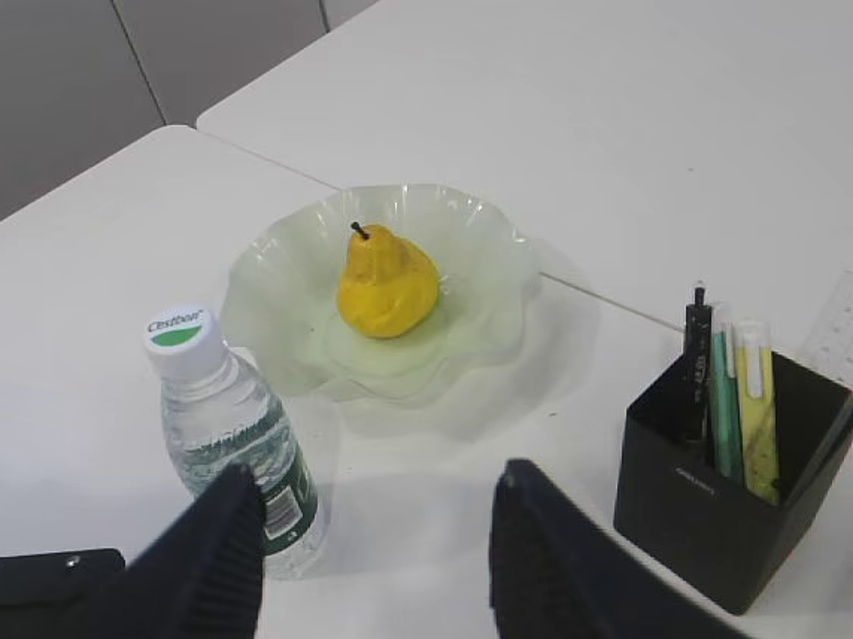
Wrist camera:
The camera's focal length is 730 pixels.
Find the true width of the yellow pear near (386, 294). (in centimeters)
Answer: approximately 7.0 cm
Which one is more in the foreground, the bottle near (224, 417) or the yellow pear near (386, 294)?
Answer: the bottle
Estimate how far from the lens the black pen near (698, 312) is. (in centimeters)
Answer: approximately 34.0 cm
